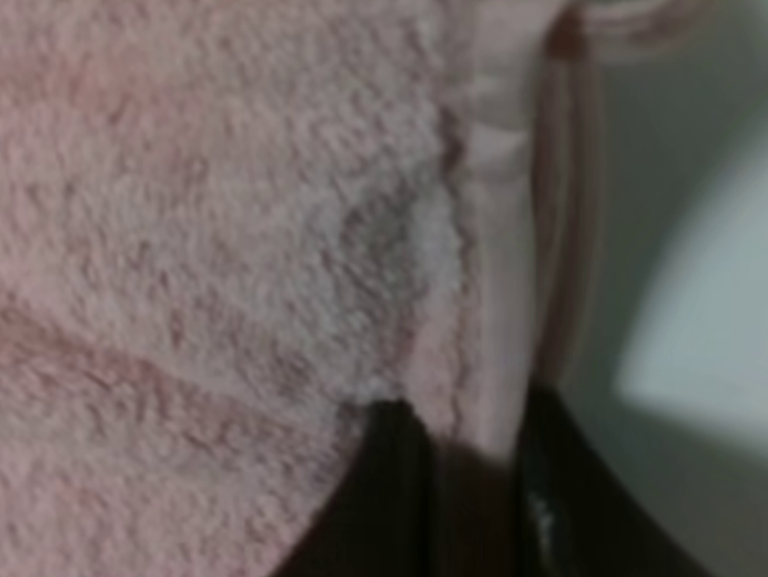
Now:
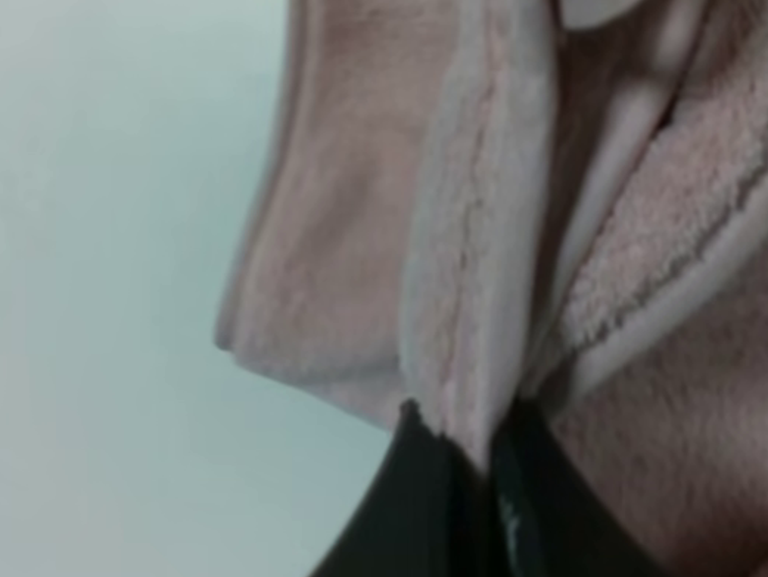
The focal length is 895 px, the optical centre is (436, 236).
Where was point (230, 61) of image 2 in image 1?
out of view
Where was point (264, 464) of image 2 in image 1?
out of view
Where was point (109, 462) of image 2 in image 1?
out of view
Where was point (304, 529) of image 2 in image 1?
out of view
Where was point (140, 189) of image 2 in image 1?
out of view
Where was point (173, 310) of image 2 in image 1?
out of view
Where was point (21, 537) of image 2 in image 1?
out of view
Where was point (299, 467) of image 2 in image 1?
out of view
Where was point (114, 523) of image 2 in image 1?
out of view
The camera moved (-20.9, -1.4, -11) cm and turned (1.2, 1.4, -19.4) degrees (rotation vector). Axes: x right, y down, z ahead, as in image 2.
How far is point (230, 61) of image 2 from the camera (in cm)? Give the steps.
In image 1: out of view, so can't triangulate
Estimated depth ~ 27.4 cm
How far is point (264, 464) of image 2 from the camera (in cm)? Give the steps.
In image 1: out of view, so can't triangulate
Estimated depth ~ 28.3 cm
